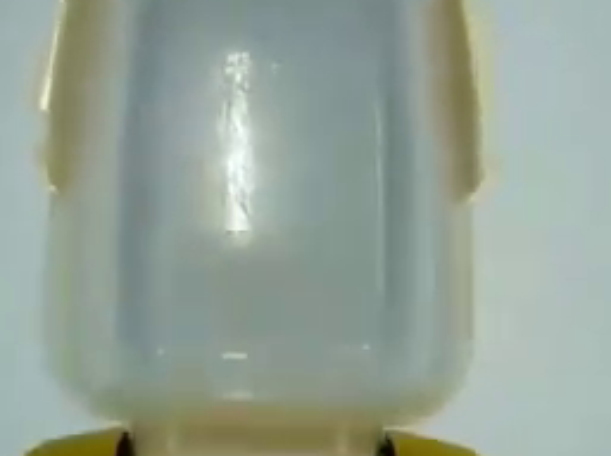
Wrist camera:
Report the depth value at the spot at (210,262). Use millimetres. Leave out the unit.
190
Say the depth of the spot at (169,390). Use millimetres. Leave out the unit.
183
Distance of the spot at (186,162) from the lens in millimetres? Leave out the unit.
192
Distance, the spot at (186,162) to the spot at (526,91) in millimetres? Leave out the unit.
156
